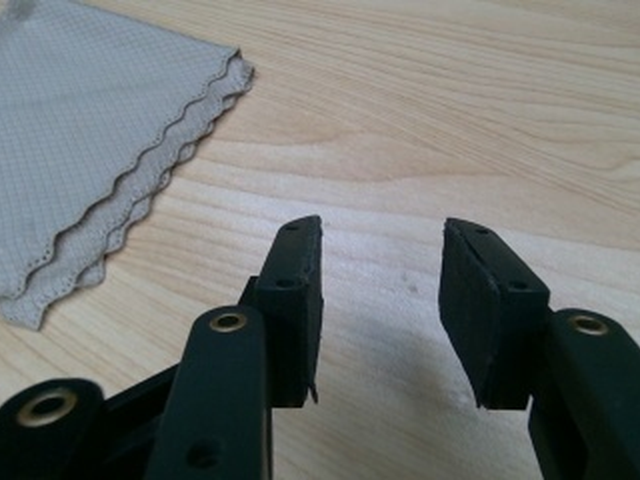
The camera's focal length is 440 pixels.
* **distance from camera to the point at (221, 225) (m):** 0.152
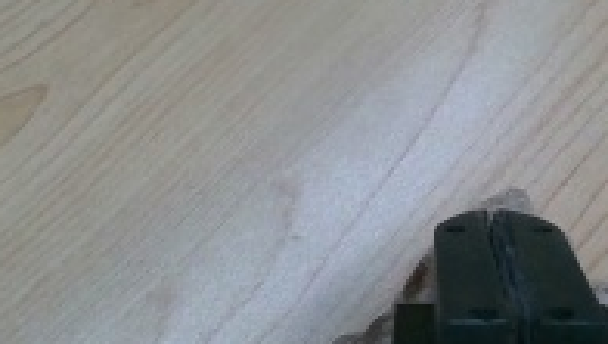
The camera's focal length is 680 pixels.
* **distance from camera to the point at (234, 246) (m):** 0.144
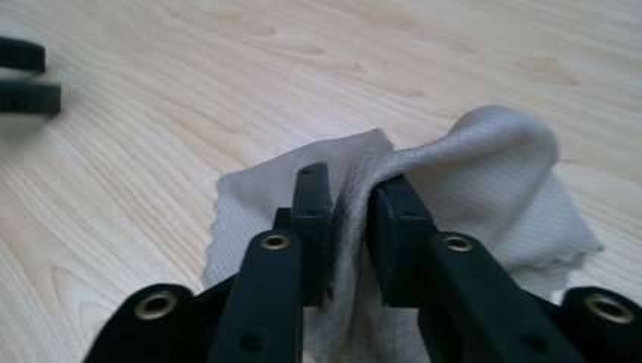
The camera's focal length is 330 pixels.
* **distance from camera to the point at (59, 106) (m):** 0.245
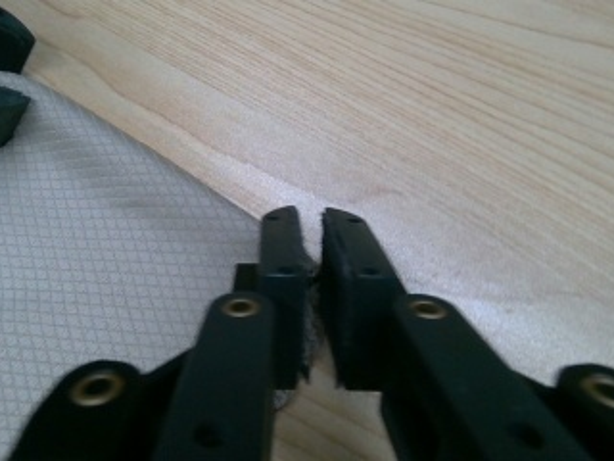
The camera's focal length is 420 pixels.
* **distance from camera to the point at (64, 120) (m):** 0.121
